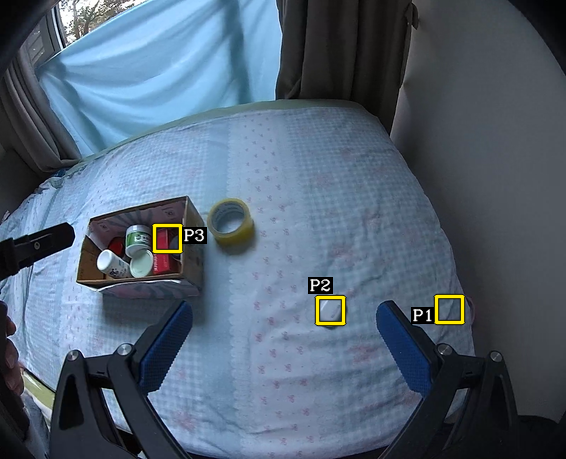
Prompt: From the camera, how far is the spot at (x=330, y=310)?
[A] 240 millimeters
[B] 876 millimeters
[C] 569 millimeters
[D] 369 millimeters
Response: D

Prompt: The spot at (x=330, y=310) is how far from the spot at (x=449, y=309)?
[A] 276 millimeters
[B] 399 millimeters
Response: A

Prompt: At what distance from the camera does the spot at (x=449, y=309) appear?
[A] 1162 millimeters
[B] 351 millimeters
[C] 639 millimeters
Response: B

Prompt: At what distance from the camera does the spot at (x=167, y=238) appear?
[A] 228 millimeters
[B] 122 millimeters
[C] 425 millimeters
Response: C

